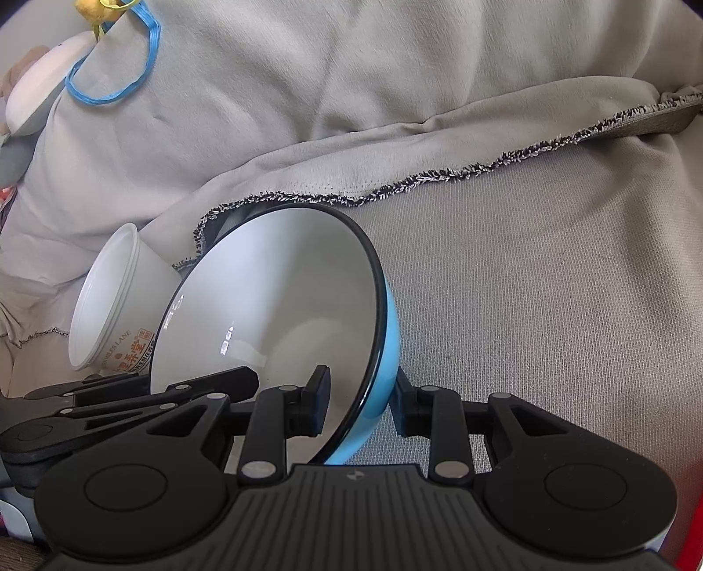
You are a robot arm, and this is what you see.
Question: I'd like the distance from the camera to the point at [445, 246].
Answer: Depth: 19.3 centimetres.

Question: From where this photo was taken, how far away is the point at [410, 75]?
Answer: The depth is 23.3 centimetres.

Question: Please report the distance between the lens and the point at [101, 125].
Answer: About 26.4 centimetres from the camera.

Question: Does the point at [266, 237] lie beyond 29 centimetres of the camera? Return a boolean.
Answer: false

